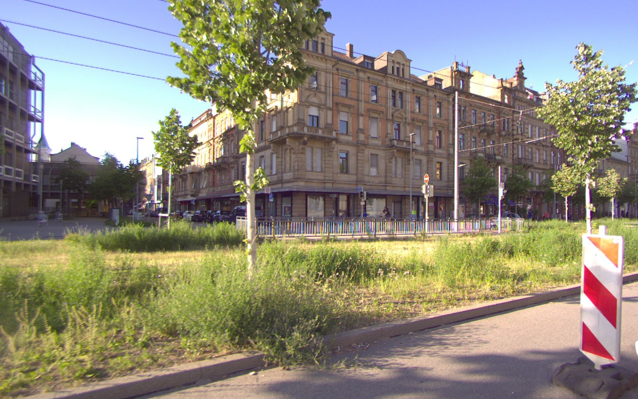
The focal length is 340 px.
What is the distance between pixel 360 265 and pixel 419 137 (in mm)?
37904

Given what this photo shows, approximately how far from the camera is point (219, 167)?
49854 mm

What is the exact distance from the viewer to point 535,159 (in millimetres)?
57226

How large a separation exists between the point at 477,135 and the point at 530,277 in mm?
46959

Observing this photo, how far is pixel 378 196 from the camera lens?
129 ft

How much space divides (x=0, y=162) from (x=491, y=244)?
46193 mm

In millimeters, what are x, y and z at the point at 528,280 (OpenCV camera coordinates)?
(3969, 1479, 6420)

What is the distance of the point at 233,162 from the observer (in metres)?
46.5

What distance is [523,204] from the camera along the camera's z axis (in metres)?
54.1

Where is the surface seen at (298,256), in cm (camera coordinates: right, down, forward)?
(-42, 111, 688)

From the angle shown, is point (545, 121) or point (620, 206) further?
point (620, 206)

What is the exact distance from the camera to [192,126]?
61907 mm

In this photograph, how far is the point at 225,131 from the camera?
48875 mm

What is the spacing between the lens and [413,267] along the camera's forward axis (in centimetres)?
742

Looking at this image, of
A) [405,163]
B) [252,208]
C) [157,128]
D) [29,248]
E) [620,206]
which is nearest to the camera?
[252,208]

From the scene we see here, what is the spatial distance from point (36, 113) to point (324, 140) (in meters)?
38.1

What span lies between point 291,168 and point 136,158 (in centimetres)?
1420

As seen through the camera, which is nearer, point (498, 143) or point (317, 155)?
point (317, 155)

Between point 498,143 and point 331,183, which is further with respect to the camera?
point 498,143

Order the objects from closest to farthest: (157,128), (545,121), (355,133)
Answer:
(545,121) < (157,128) < (355,133)

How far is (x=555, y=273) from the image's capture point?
6.88 metres

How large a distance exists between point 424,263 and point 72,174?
2107 inches

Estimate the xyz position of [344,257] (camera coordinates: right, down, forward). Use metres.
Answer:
(0.55, 1.21, 7.33)
